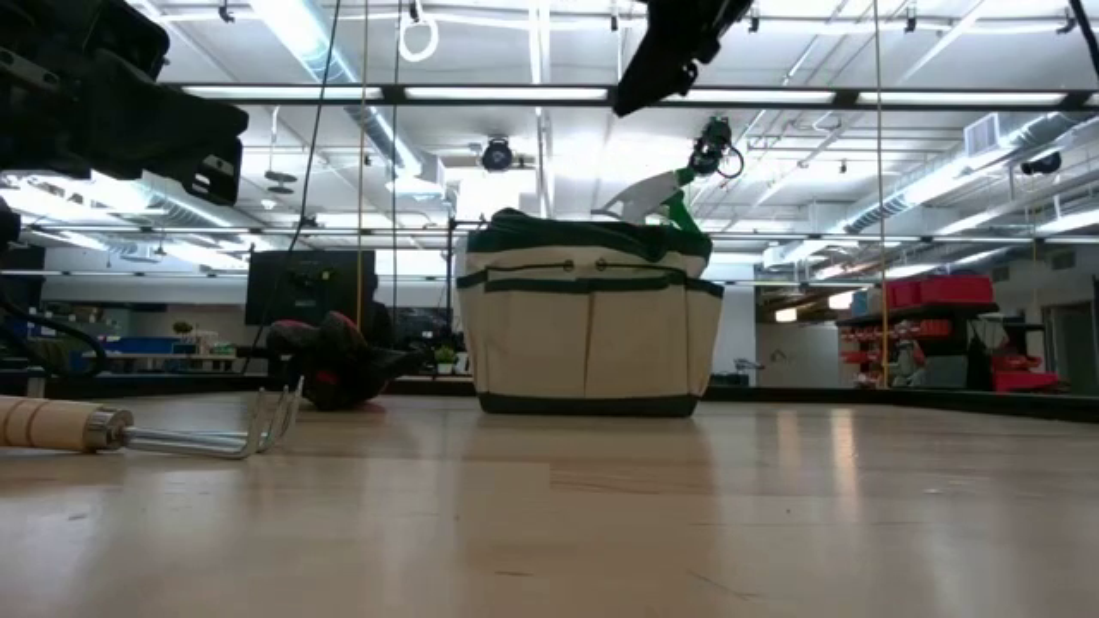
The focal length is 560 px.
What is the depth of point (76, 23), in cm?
34.0
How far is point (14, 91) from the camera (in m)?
0.302
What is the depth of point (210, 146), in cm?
35.6
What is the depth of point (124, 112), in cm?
33.7
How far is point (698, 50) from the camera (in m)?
0.455
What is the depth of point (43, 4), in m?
0.377
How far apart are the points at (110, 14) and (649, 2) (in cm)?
37.5
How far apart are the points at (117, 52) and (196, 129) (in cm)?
9.8
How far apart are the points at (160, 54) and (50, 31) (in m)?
0.064
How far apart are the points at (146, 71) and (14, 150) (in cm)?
9.7
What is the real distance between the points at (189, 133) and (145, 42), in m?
0.104
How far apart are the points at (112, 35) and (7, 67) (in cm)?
8.7
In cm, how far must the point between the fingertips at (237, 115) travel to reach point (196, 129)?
2.4
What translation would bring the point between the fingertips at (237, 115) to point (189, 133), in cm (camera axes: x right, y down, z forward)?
-2.5, 1.3, -0.7
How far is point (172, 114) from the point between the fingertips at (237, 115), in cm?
3.5
